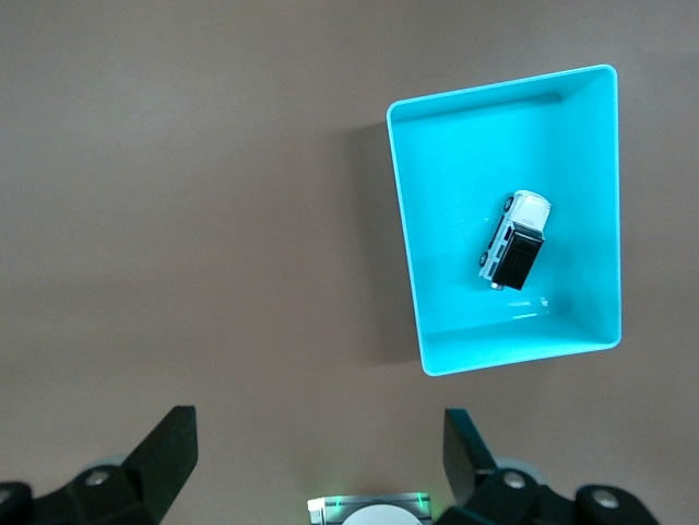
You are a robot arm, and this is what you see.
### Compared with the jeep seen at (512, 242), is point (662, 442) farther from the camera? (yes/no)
yes

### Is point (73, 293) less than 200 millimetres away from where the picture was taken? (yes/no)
no

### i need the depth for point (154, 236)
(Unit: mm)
roughly 579 millimetres

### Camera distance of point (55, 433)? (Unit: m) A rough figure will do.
roughly 0.65 metres

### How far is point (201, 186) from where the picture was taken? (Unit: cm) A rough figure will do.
roughly 56 centimetres

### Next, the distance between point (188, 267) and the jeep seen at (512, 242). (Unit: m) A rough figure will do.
roughly 0.44 metres

